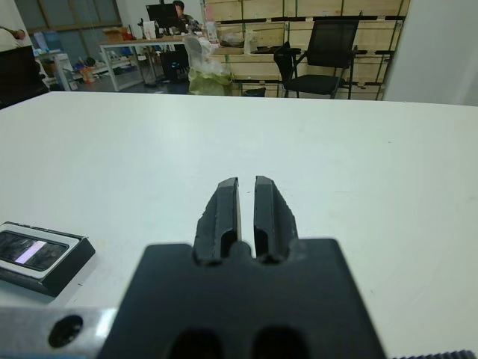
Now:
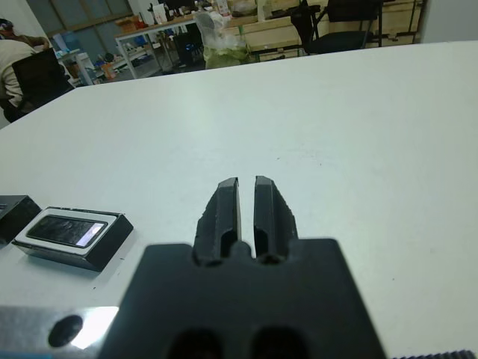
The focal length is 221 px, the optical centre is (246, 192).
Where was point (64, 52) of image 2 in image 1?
[43, 51]
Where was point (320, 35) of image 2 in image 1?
[299, 75]
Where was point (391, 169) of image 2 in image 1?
[347, 213]
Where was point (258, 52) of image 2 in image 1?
[241, 81]
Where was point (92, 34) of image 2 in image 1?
[77, 36]
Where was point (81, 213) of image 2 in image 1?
[42, 232]
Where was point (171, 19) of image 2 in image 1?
[160, 37]
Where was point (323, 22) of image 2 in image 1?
[302, 63]
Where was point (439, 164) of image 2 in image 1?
[387, 213]
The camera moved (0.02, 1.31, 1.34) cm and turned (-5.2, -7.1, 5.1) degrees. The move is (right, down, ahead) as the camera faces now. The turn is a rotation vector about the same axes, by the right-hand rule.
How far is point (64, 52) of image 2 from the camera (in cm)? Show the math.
In image 1: (43, 51)
Lens distortion: too large to triangulate
Depth by eye ≈ 273.4 cm
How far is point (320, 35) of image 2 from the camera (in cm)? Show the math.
In image 1: (299, 75)
Lens distortion: small
With the camera's turn undone = (299, 75) rotated by (5.2, 7.1, -5.1) degrees = (320, 37)
Disparity in y = 37 - 35 = 2 px, too small to triangulate
Depth by eye ≈ 208.4 cm
